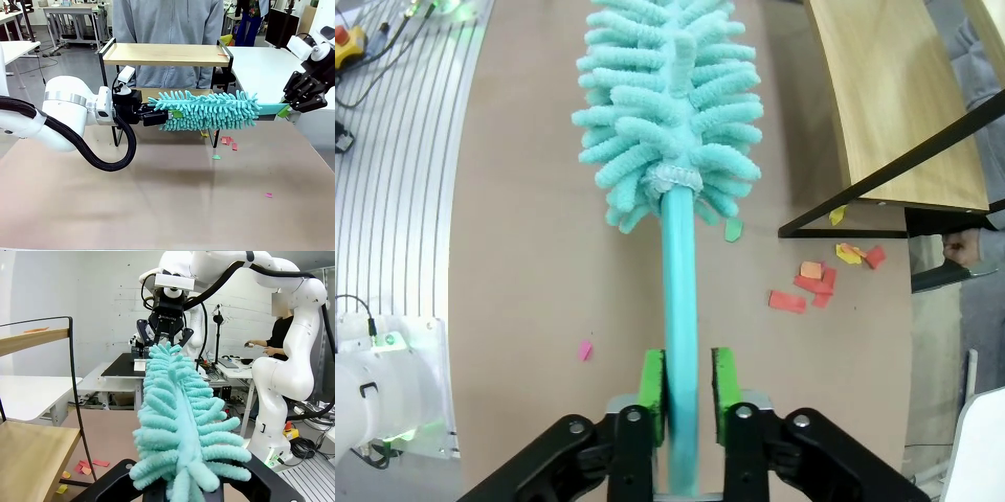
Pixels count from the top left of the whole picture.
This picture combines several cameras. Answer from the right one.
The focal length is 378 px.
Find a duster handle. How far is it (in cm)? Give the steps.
Position in the image: (679, 303)
Edge pixels: (665, 342), (697, 340)
Size in pixels = sqrt((697 - 665)**2 + (342 - 340)**2) = 32 px
Physical size ~ 1.1 cm
Distance from the camera = focal length * physical size / size in pixels = 378 * 1.1 / 32 = 13.0 cm
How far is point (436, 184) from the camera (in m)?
0.543
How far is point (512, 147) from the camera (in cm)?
42.3
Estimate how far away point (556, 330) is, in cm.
40.4
